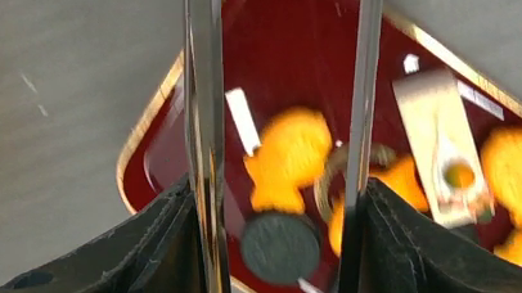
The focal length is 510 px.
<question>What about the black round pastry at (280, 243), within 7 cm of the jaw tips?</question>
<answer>no</answer>
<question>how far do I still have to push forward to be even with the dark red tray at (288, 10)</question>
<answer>approx. 5 in</answer>
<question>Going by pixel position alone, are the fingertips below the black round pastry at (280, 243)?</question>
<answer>no</answer>
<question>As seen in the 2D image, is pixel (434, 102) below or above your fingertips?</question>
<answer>above</answer>
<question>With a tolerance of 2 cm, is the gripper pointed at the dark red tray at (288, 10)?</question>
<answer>no</answer>
